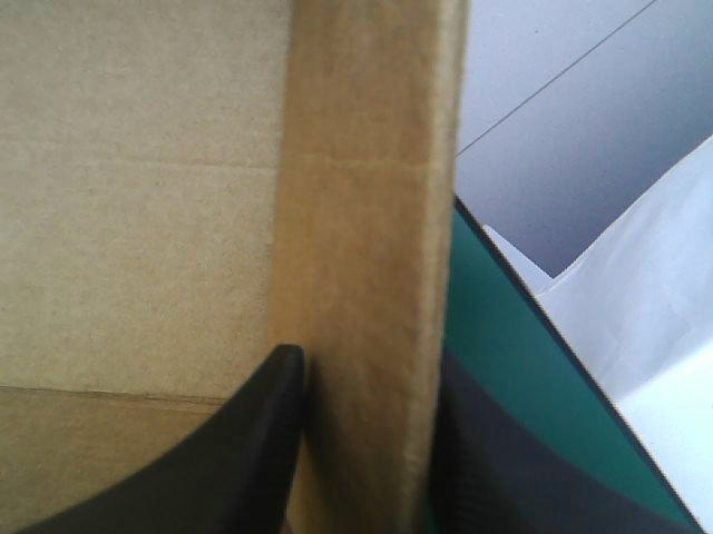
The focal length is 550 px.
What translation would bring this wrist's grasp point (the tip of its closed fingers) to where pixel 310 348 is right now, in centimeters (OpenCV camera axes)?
(-1.2, -0.6, 0.9)

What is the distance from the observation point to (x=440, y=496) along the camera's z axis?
98 millimetres

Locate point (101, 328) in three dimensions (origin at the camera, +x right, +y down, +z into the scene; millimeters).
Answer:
(-77, 27, 169)

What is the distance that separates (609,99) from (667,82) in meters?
0.101

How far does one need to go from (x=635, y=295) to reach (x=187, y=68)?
0.343 metres

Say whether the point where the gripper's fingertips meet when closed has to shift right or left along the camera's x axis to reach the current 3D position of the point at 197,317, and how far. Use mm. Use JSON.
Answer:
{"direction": "left", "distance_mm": 50}

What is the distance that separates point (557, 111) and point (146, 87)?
0.994m

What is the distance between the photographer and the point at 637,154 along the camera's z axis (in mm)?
1037

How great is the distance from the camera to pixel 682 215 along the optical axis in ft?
1.424

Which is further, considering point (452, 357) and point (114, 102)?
point (114, 102)

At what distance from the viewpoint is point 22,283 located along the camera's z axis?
6.50 inches

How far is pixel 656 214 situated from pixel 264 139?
1.391 feet

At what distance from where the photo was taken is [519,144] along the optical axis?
1057 millimetres

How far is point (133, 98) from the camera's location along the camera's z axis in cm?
16.1

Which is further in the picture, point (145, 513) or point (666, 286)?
point (666, 286)

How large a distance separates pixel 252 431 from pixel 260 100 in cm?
10.7

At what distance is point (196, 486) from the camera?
0.068m

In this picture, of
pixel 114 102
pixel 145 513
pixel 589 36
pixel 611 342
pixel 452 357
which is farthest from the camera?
pixel 589 36

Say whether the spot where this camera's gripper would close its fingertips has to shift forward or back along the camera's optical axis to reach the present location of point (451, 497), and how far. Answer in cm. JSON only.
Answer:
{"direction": "back", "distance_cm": 3.2}

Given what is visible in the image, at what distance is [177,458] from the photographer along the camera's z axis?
0.248 ft

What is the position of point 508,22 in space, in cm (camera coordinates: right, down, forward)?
(27.5, -39.3, 99.6)

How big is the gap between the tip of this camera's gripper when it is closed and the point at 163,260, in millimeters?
79

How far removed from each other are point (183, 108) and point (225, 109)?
1.2 centimetres

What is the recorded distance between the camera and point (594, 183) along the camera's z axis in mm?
1058

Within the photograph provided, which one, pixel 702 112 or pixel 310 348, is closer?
pixel 310 348

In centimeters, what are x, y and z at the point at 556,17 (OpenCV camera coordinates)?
(35.5, -39.6, 97.9)

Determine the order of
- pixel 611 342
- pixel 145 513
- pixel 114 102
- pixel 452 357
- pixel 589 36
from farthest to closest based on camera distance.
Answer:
pixel 589 36
pixel 611 342
pixel 114 102
pixel 452 357
pixel 145 513
